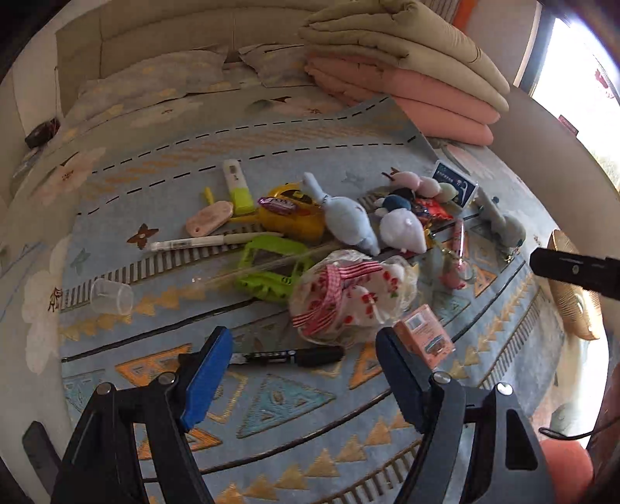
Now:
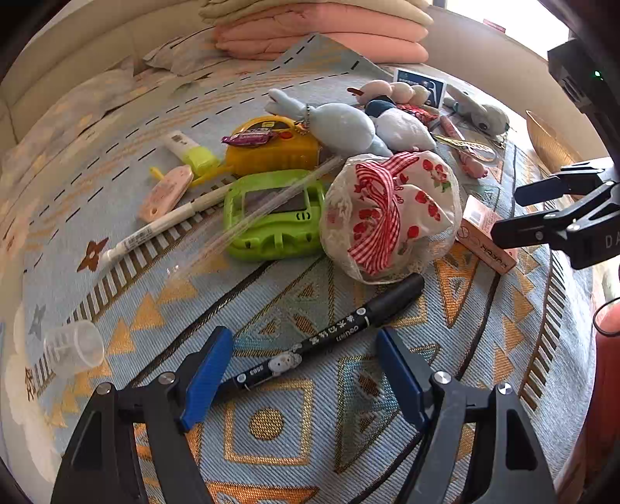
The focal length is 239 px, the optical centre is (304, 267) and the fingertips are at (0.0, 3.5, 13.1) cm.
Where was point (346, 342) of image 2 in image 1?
[277, 365]
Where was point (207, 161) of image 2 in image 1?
[246, 206]
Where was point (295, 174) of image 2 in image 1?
[296, 248]
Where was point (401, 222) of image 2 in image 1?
[341, 311]
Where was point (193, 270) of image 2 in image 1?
[208, 285]
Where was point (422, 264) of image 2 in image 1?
[353, 341]
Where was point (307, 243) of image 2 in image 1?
[281, 298]
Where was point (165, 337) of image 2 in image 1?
[176, 317]
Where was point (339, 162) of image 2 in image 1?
[330, 249]
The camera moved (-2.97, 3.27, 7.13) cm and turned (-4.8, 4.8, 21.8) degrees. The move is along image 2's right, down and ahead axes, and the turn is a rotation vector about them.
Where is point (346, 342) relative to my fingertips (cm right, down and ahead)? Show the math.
In image 1: (277, 365)
Lens distortion: small
Without the rotation = (277, 365) rotated by (4.8, -4.8, -21.8) degrees = (292, 350)
Disparity in x = 292 - 346 = -54 px
Pixels from centre = 292 - 304 = -12 px
Depth = (focal length × move right - pixels from centre × move ahead) / disparity = (239 × (-2.97) - (-12) × 7.13) / (-54) = (-709.83 - (-85.56)) / (-54) = -624.27 / (-54) = 11.6 cm
Right of the camera ≈ 2.1 cm
Down from the camera ≈ 3.8 cm
From the fingertips = (right, down, depth) - fingertips = (2.1, 3.8, 11.6) - (0.0, 3.5, 13.1) = (2.1, 0.3, -1.5) cm
Would closing now pinch that exact spot? maybe
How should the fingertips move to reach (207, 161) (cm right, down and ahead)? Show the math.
In image 1: (246, 206)
Lens distortion: too large to triangulate
Estimated depth ≈ 17.5 cm
Right of the camera ≈ -8.1 cm
Down from the camera ≈ -8.9 cm
From the fingertips = (right, down, depth) - fingertips = (-8.1, -8.9, 17.5) - (0.0, 3.5, 13.1) = (-8.1, -12.4, 4.4) cm
Would closing now pinch that exact spot? no
